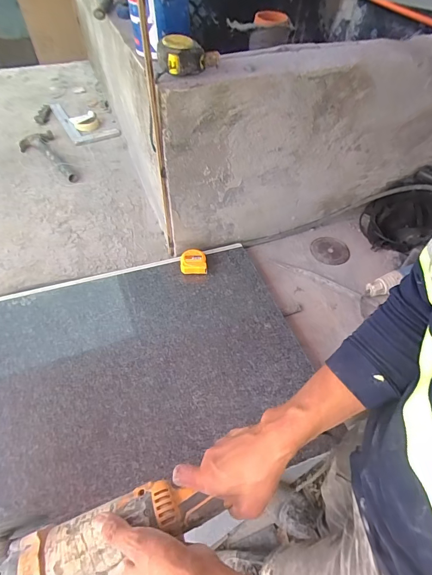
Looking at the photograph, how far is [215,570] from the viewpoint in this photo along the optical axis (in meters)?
0.322

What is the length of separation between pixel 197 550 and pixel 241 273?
1.736 feet

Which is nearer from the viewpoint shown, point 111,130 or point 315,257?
point 315,257

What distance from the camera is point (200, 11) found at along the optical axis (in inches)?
62.53

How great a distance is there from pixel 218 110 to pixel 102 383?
1.739 ft

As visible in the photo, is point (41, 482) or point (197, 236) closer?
point (41, 482)

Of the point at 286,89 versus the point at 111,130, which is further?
the point at 111,130

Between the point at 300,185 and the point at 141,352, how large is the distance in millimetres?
536

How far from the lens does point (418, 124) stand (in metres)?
0.779

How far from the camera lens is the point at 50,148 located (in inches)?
44.94

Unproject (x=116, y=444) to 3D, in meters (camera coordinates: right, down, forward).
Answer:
(-0.159, 0.252, 0.522)

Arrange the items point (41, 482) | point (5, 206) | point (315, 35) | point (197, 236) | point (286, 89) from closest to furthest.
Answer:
point (41, 482)
point (286, 89)
point (197, 236)
point (5, 206)
point (315, 35)

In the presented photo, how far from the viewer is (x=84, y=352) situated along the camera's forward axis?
24.72 inches

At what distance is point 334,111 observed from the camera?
658 millimetres

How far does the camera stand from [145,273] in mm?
764

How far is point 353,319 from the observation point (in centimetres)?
72.6

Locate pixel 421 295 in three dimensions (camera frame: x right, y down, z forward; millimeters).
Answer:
(204, 8, 322)

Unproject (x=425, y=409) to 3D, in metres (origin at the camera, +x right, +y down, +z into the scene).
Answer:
(0.168, 0.098, 0.262)

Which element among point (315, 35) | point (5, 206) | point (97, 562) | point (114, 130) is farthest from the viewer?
point (315, 35)

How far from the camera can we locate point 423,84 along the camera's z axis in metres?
0.698

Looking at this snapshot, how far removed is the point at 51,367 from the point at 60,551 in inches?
12.25

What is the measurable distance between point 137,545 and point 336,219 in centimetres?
86.2

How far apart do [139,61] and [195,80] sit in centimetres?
15.4
